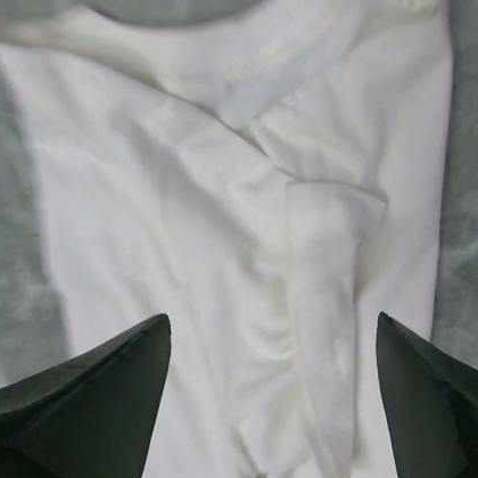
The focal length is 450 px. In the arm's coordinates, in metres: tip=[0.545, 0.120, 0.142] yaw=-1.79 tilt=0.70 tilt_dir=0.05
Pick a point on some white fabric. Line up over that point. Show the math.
White fabric: at (238, 171)
Where the gripper would land: (325, 263)
Gap right in the image ≈ -0.050 m
Gap up in the image ≈ 0.052 m
Image right, in the arm's axes = (cos(yaw), sin(yaw)) = (cos(-1.79), sin(-1.79)) = (-0.217, -0.976)
Image up, in the arm's axes = (-sin(yaw), cos(yaw)) = (0.976, -0.217)
Move = gap right × image right + gap up × image up = -0.050 × (-0.217, -0.976) + 0.052 × (0.976, -0.217) = (0.062, 0.038) m
Target = tip + move = (0.545, 0.120) + (0.062, 0.038) = (0.607, 0.158) m
Length of the move = √(0.062² + 0.038²) = 0.073 m
Already lined up (within 0.02 m)? 0.073 ≥ 0.02, so no
